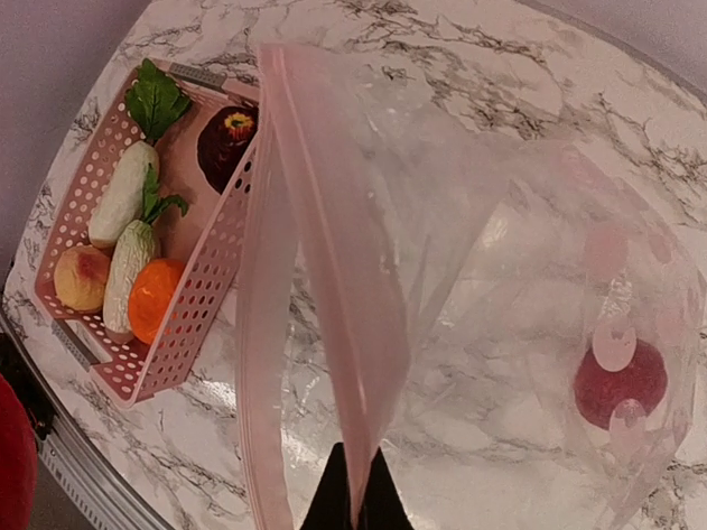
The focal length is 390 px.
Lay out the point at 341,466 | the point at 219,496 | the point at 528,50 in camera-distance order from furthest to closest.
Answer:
the point at 219,496
the point at 528,50
the point at 341,466

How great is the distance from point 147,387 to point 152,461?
0.141 metres

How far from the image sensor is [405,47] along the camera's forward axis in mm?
344

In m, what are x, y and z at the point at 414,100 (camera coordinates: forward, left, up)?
(0.335, -0.057, 0.153)

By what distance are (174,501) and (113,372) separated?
0.173 metres

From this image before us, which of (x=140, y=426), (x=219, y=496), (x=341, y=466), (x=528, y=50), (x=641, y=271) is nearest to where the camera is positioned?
(x=341, y=466)

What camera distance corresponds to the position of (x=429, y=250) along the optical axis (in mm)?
315

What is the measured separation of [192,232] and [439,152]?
25.5cm

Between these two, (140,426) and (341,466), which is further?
(140,426)

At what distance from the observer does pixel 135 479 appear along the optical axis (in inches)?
14.34

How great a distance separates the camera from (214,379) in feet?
1.151

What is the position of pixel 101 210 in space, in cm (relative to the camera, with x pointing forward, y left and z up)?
(35.0, 26.9, 5.8)

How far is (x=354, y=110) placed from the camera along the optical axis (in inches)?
13.51

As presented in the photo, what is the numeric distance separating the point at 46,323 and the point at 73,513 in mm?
295

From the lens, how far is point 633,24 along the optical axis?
0.270m

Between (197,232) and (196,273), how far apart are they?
0.096m

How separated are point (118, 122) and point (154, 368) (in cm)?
26.1

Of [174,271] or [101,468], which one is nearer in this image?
[174,271]

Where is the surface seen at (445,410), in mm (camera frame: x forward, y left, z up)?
(298, -76, -120)

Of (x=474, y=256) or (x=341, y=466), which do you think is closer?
(x=341, y=466)

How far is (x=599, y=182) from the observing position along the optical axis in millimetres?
285

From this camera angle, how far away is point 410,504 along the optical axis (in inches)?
11.55

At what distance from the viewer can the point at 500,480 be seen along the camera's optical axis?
27.8 centimetres
